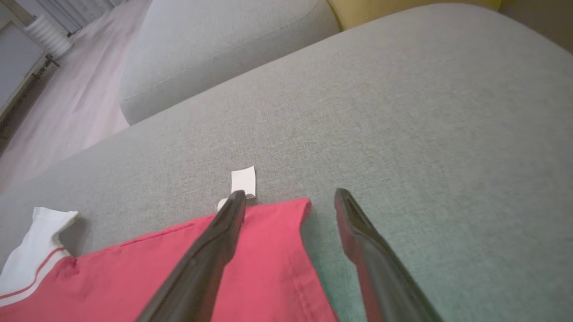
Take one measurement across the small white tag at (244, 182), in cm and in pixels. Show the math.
Real span ≈ 2.5 cm
Edge pixels: (231, 183), (255, 182)
Span in pixels = √((255 - 231)² + (183 - 182)²) = 24 px
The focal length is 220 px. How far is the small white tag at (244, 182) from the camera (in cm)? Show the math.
Depth = focal length × real span / span in pixels = 220 × 2.5 / 24 = 22.9 cm
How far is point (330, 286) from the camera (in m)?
0.156
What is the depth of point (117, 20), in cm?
232.7
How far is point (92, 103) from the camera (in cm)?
141.3
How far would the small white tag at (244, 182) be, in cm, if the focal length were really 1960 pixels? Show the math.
Depth = focal length × real span / span in pixels = 1960 × 2.5 / 24 = 204.2 cm
